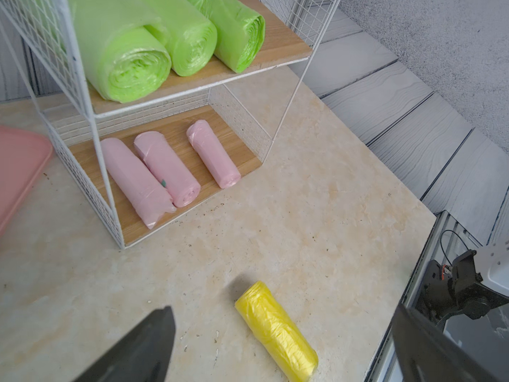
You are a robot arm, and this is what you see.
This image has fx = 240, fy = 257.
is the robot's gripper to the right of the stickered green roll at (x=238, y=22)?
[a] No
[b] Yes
[b] Yes
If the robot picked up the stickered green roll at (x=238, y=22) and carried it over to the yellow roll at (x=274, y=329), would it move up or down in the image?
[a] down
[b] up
[a] down
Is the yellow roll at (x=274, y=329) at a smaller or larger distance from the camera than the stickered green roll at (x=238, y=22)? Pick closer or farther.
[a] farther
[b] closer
[a] farther
